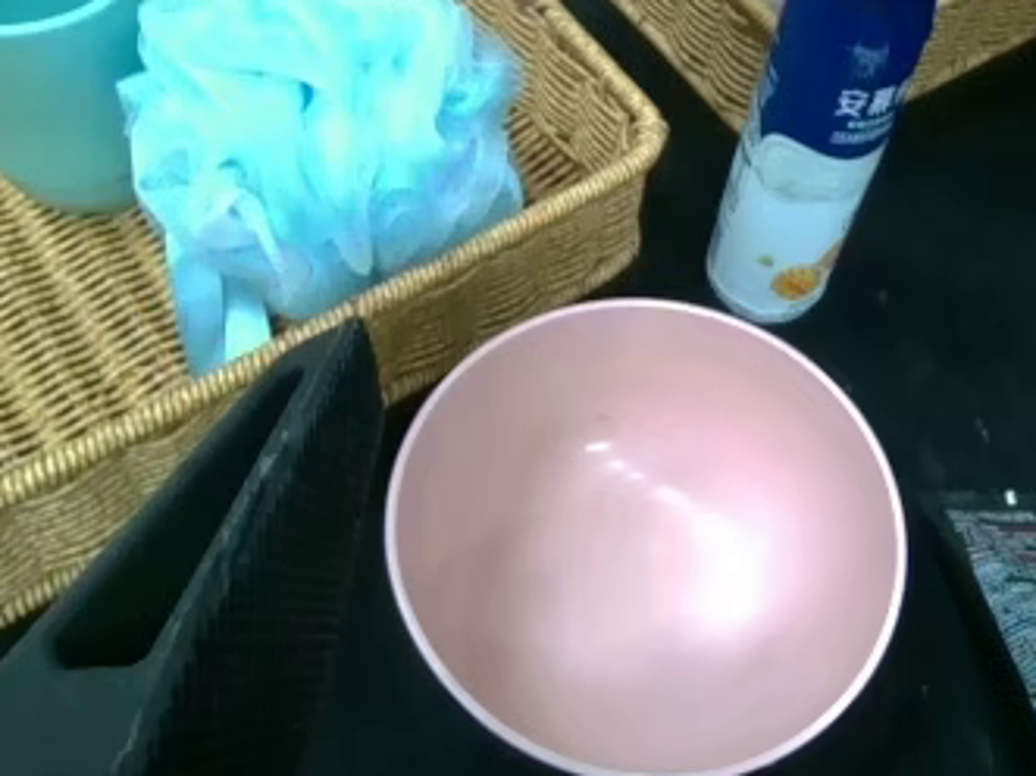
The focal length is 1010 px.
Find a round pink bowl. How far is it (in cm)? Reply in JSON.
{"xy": [643, 527], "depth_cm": 35.0}
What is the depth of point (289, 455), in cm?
9.6
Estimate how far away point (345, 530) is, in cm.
11.0
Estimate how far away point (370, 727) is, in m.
0.313
